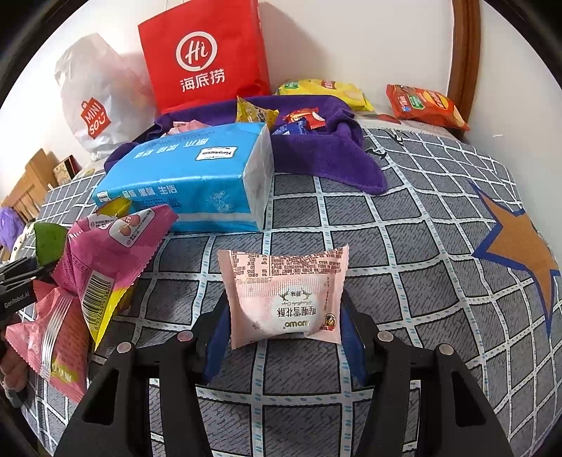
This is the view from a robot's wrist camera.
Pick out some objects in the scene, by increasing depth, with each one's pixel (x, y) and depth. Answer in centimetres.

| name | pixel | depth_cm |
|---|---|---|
| blue tissue pack | [217, 178] | 11.8 |
| yellow snack bag | [119, 207] | 12.7 |
| purple towel | [335, 151] | 18.0 |
| yellow snack bag | [246, 112] | 21.2 |
| small blue snack packet | [299, 127] | 22.5 |
| small red snack packet | [314, 120] | 24.2 |
| small red snack packet | [433, 108] | 30.9 |
| yellow snack bag | [348, 93] | 32.8 |

